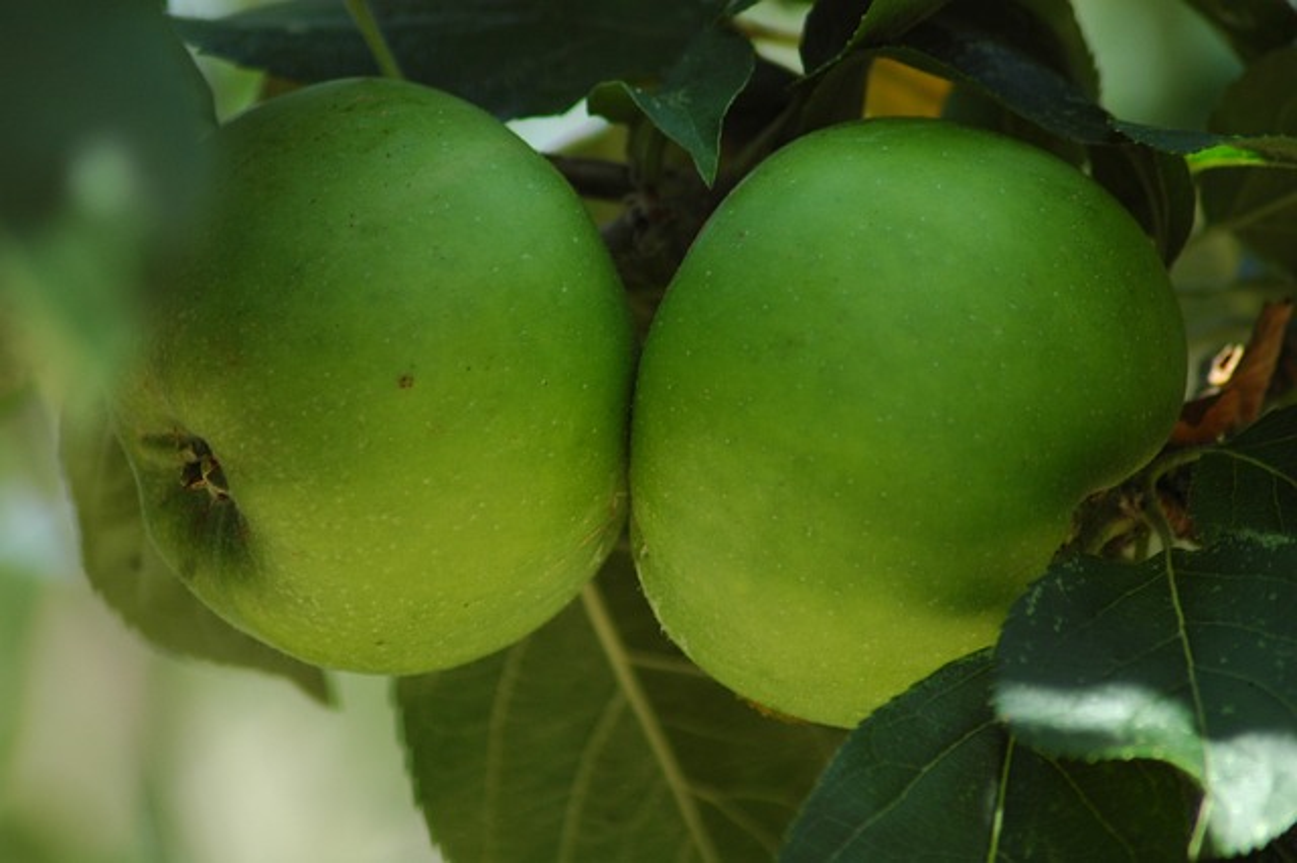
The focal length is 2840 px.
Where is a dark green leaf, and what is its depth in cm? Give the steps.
Location: (142, 564)
Endpoints: (61, 426), (323, 701)
Apparent size = √((323 − 61)² + (701 − 426)²) = 380 px
Real size ≈ 5.3 cm
Depth = focal length × real size ÷ apparent size = 2840 × 5.3 ÷ 380 = 39.6 cm
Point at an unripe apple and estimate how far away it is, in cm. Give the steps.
Location: (886, 404)
Endpoints: (704, 667), (1060, 161)
Apparent size = √((1060 − 704)² + (667 − 161)²) = 619 px
Real size ≈ 6.7 cm
Depth = focal length × real size ÷ apparent size = 2840 × 6.7 ÷ 619 = 30.7 cm
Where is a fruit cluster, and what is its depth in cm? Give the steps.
Location: (738, 436)
Endpoints: (114, 396), (1176, 396)
Apparent size = 1176 − 114 = 1062 px
Real size ≈ 11.6 cm
Depth = focal length × real size ÷ apparent size = 2840 × 11.6 ÷ 1062 = 31.0 cm
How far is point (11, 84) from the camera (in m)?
0.224
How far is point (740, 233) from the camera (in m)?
0.317
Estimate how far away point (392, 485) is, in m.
0.307
